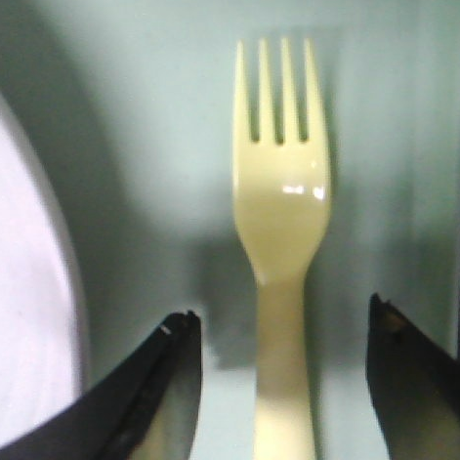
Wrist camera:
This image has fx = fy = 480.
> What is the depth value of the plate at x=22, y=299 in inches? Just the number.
5.0
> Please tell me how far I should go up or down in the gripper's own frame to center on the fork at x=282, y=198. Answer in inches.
1.3 up
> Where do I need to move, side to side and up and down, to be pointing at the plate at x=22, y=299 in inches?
2.7 left and 0.2 up
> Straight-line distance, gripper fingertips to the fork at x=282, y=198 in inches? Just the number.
1.4
